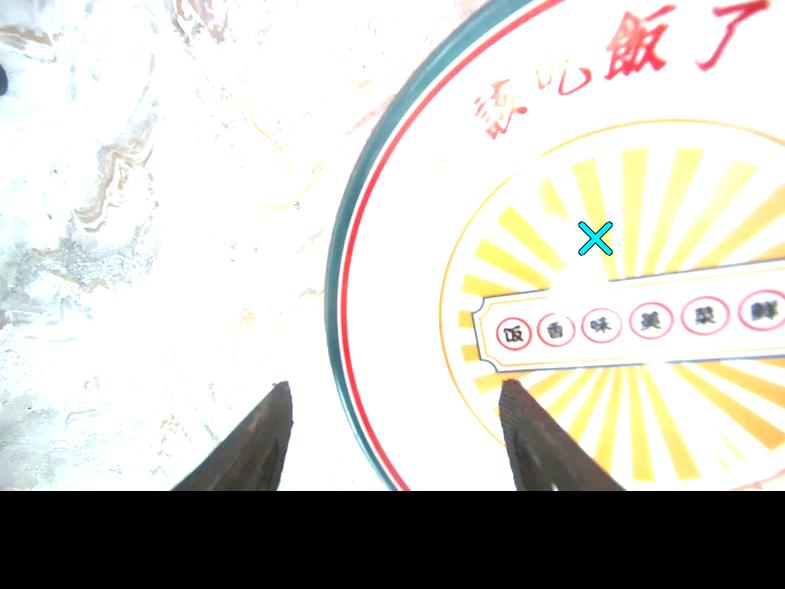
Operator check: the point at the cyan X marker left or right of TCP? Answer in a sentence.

In the photo, the point at the cyan X marker is found to the right of the gripper.

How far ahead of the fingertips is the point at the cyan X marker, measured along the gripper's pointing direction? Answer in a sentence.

In the gripper's forward direction, the gap from the tips to the point at the cyan X marker measures 0.017 m.

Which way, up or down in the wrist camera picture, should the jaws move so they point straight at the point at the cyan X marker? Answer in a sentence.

Judging by the wrist camera, the tool tip reaches alignment with the point at the cyan X marker by moving up.

